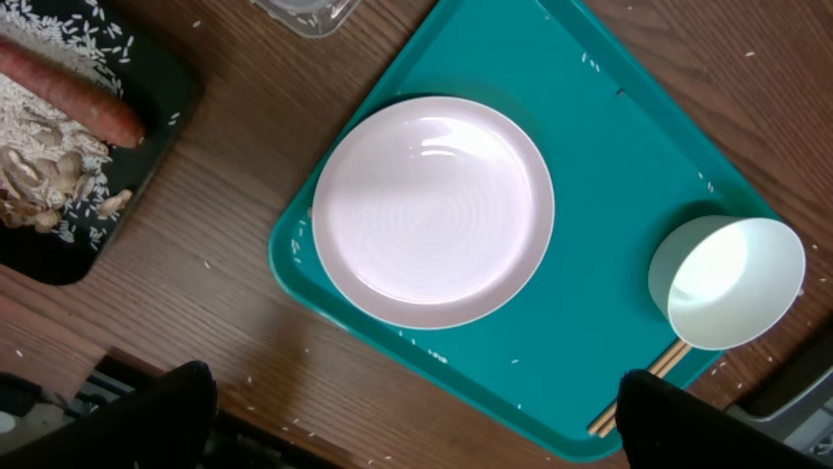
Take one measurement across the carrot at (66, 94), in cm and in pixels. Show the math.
Real span: about 2.3 cm
Edges: (57, 109), (78, 77)
Span in the image = sqrt((78 - 57)^2 + (109 - 77)^2) = 38 px
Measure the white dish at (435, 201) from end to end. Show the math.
Real span: about 19.0 cm
Edges: (313, 213), (553, 213)
Span in the image = 553 - 313 = 240 px
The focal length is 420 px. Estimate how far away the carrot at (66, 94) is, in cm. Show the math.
Depth = focal length * real span / span in the image = 420 * 2.3 / 38 = 25.4 cm
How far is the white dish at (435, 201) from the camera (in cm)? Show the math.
Depth = focal length * real span / span in the image = 420 * 19.0 / 240 = 33.2 cm
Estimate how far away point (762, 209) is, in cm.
36.3
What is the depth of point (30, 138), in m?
0.280
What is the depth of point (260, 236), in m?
0.333
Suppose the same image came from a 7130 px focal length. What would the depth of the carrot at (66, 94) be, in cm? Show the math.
Depth = focal length * real span / span in the image = 7130 * 2.3 / 38 = 431.6 cm
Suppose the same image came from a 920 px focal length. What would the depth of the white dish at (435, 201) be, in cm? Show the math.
Depth = focal length * real span / span in the image = 920 * 19.0 / 240 = 72.8 cm
